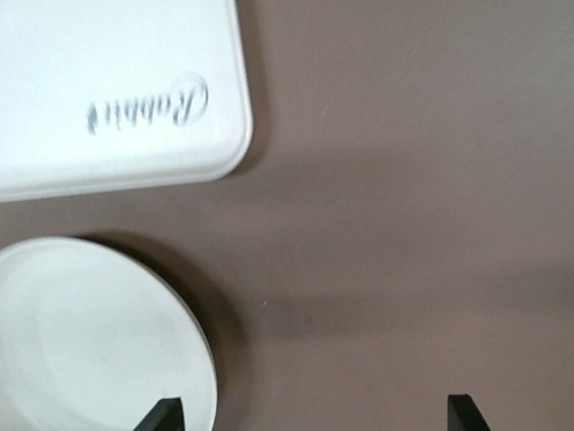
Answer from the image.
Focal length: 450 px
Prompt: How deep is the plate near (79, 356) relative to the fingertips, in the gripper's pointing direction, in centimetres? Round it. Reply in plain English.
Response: The remaining forward travel before the fingers are even with the plate near (79, 356) is 18 cm.

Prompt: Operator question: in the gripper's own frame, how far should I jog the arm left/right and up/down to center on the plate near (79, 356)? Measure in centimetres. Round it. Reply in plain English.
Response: The in-plane displacement from the gripper axis to the plate near (79, 356) amounts to 19 cm left and 5 cm down.

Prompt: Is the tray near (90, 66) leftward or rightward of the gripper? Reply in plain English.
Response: To grasp the tray near (90, 66), the jaws have to slide left.

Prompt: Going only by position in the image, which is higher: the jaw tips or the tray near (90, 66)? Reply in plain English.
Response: In the image, the tray near (90, 66) appears higher than the jaw tips.

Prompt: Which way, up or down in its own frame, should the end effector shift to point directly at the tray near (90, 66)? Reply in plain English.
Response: For pointing at the tray near (90, 66), the required vertical shift in the gripper frame is up.

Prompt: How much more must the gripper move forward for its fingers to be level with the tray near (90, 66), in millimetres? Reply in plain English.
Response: The tray near (90, 66) lies ahead of the gripper tips, along the gripper axis, by 140 mm.

